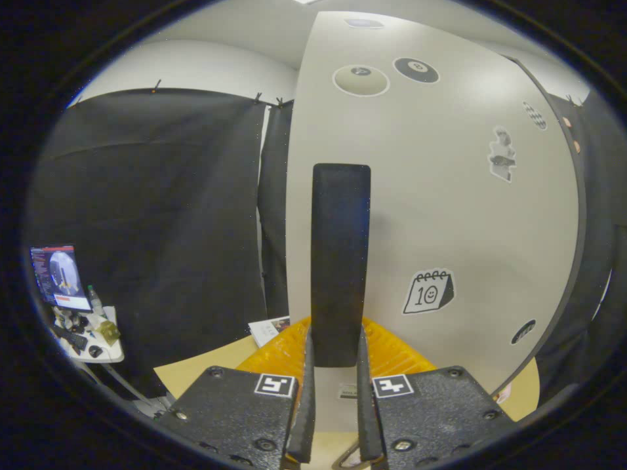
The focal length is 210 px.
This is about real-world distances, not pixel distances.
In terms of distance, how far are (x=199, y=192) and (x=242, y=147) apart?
39.6 centimetres

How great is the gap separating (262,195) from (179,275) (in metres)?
0.70

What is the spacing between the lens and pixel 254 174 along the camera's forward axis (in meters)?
1.16

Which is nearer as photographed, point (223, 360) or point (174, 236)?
point (223, 360)

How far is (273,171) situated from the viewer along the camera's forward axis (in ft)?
3.77

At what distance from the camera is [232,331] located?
3.582 feet

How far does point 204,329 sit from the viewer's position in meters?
0.97

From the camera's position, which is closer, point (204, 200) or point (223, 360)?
point (223, 360)

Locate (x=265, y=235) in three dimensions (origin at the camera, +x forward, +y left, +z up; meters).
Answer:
(1.199, 0.275, -0.004)

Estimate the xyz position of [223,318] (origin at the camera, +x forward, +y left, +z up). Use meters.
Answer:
(1.059, 0.538, -0.548)

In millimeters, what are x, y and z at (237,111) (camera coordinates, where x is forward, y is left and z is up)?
(1020, 497, 872)

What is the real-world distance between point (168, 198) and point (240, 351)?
2.829 feet

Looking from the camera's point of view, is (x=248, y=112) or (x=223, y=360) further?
(x=248, y=112)

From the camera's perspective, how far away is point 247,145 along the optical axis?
1.11 meters

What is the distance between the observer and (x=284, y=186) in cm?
112.3

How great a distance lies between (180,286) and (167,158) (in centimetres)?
75.2

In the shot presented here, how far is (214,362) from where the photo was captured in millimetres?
533

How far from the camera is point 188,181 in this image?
920 mm

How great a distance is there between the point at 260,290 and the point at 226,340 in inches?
17.59

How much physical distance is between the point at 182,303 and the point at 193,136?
1015 millimetres

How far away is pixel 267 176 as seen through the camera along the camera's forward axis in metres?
1.16
